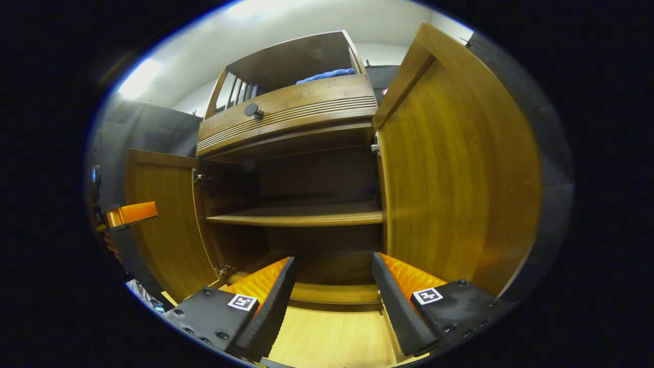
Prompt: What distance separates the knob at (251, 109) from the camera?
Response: 32.6 cm

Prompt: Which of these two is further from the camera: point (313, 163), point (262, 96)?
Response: Point (313, 163)

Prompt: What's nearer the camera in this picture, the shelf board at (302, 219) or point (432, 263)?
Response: Point (432, 263)

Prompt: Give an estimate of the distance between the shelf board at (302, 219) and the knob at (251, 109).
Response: 33.7 cm

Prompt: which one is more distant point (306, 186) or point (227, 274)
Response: Point (306, 186)

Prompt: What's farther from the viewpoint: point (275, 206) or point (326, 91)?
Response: Point (275, 206)

